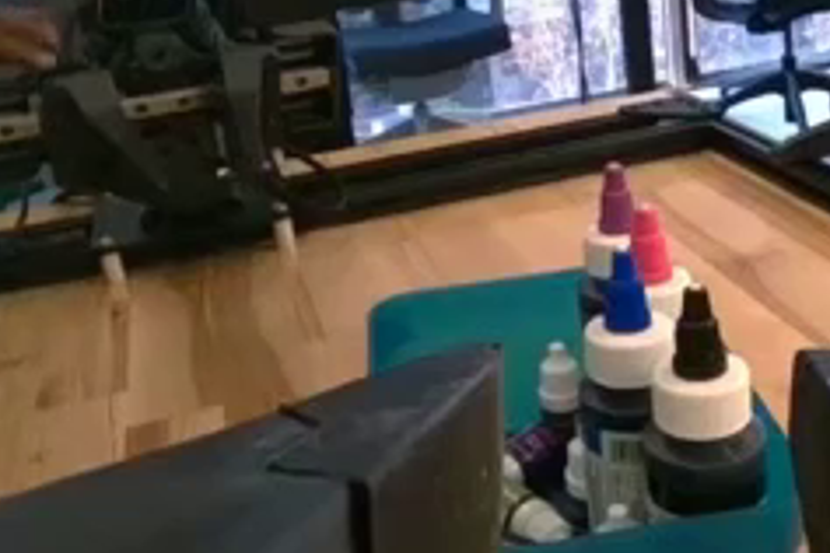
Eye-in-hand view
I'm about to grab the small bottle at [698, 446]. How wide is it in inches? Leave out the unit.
1.0

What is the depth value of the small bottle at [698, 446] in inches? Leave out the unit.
12.3

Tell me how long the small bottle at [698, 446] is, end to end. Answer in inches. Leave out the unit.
2.4

